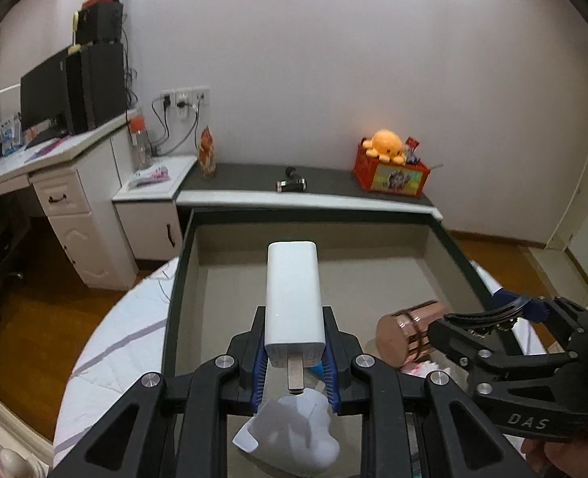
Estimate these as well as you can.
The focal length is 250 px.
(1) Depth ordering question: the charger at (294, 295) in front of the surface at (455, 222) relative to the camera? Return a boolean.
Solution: True
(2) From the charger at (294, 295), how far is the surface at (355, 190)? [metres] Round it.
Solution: About 1.05 metres.
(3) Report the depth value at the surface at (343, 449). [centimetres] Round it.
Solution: About 13 centimetres.
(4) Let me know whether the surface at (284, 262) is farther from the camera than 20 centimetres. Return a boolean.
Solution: False
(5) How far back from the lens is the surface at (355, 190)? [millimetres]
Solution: About 1080 millimetres.
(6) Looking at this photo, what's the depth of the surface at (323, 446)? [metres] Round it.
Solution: About 0.10 metres.
